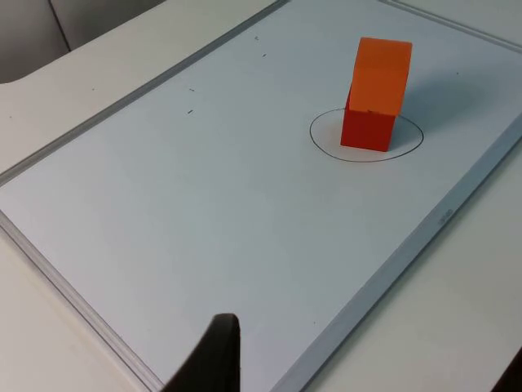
Tip to tip, the orange cube near 382,71 measures about 0.111 m.
The orange cube near 382,71 is approximately 0.052 m in width.
The straight-line distance between the red cube near 367,131 and the orange cube near 382,71 is 0.071 m.
